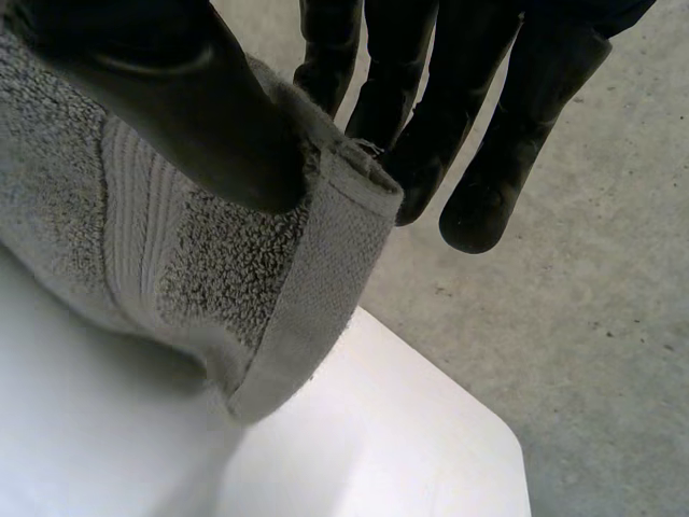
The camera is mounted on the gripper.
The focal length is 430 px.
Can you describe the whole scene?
Black fingers reach in from the top of the view, with the thumb pressed against a grey terry cloth towel near its hemmed edge. Part of the towel lies over a white surface with a rounded corner. A speckled grey floor that looks like concrete fills the background.

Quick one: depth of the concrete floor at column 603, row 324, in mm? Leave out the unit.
614

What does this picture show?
A black robotic hand is holding the edge of a grey towel over a smooth white surface.

